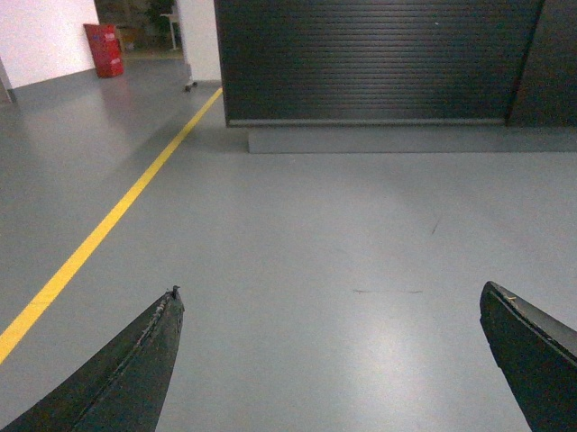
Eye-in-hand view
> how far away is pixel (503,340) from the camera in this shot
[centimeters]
9 centimeters.
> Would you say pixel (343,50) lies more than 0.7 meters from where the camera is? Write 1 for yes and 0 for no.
1
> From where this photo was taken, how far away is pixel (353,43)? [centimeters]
156 centimeters.
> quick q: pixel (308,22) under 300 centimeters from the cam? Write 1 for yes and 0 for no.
1
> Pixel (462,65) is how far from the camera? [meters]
1.61 meters.
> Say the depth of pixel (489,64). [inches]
63 inches.
